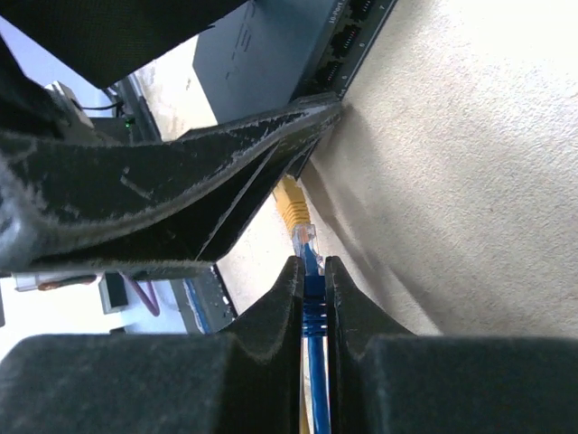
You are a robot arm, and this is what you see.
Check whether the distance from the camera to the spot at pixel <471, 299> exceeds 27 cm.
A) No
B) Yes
A)
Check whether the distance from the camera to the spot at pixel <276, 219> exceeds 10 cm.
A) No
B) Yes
B)
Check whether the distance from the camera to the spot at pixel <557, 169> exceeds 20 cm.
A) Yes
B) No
B)
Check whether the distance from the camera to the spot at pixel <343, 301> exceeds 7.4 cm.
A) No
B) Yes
B)
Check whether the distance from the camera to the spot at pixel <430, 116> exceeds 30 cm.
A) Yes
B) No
B)
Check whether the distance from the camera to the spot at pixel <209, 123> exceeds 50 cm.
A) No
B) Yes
A)
